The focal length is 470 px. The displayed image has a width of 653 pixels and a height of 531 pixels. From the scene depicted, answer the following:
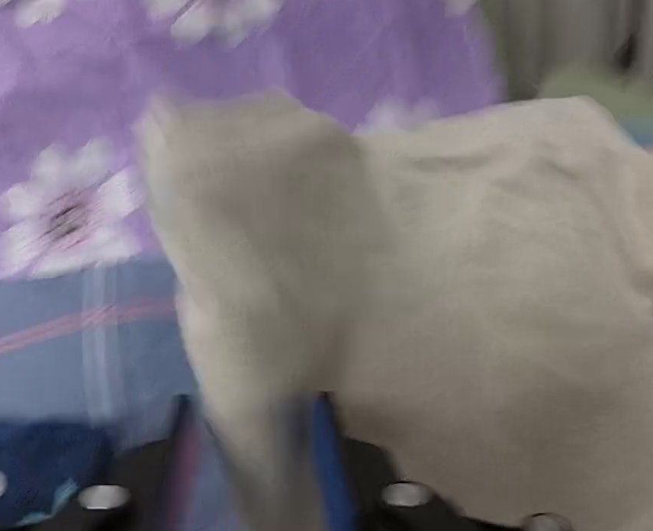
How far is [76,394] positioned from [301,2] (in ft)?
2.436

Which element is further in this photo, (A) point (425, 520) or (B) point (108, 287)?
(B) point (108, 287)

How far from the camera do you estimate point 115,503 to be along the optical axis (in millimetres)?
64

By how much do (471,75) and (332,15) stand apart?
0.296 meters

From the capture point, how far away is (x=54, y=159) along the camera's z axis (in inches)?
25.63

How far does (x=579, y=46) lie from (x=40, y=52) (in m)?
1.125

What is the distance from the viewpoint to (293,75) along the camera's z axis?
763 mm

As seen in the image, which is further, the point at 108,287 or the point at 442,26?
the point at 442,26

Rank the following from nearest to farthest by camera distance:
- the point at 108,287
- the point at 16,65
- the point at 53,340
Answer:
the point at 53,340 → the point at 108,287 → the point at 16,65

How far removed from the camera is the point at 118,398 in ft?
1.183

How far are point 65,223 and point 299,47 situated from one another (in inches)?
19.57

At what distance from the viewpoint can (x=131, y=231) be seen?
0.676 m

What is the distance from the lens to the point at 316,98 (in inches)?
30.58

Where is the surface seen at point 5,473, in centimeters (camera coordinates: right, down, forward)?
(-18.0, 11.9, 20.3)

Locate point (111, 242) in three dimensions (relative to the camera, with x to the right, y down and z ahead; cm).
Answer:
(-32.8, -3.9, 66.7)

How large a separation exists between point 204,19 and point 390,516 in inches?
32.52

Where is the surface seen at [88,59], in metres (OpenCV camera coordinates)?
(-0.384, -0.354, 0.658)

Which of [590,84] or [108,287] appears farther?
[590,84]

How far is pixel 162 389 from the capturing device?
37.4 cm

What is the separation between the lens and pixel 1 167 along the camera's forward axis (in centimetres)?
62.1

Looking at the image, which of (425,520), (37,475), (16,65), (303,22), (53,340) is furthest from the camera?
(303,22)

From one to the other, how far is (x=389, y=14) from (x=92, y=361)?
2.588ft

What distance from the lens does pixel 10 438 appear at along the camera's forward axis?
0.231m
